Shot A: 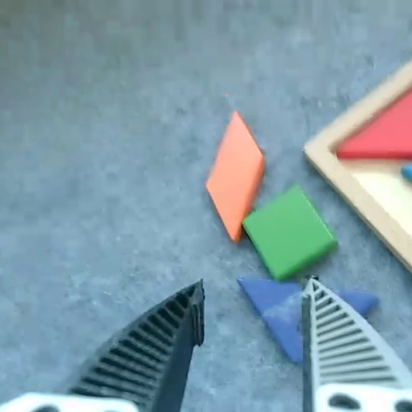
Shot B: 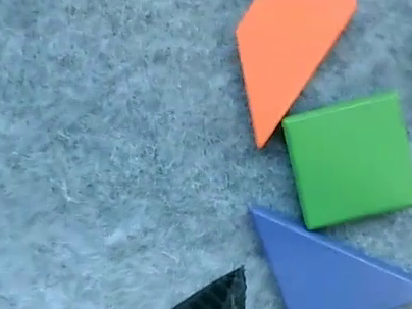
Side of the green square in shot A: right.
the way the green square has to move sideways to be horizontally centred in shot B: left.
